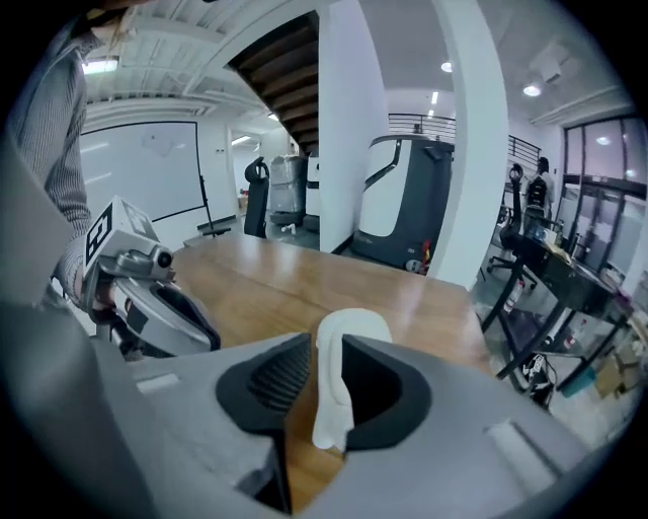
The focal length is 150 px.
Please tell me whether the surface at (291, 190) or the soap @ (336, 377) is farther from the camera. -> The surface at (291, 190).
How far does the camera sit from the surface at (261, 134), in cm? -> 298.1 cm.
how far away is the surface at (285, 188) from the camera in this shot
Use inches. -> 82.7 in.
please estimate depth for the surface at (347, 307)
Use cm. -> 28.9 cm.
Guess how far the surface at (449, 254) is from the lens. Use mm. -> 638 mm.
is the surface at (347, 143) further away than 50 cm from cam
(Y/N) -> Y.
